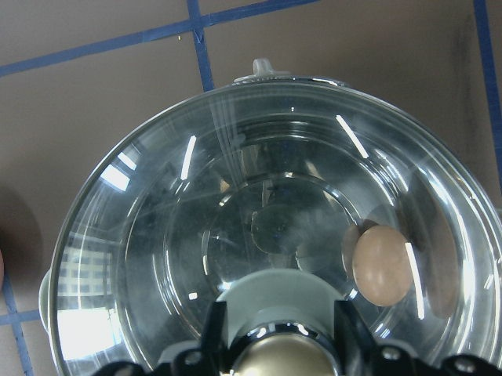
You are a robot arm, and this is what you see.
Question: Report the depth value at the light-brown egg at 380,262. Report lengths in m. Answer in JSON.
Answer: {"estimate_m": 0.256}

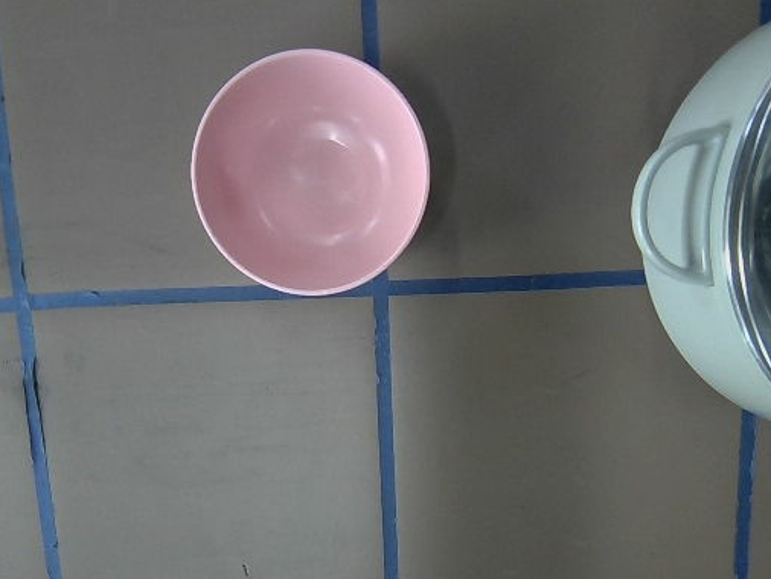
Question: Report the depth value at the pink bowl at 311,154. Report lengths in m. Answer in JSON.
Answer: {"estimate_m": 0.438}

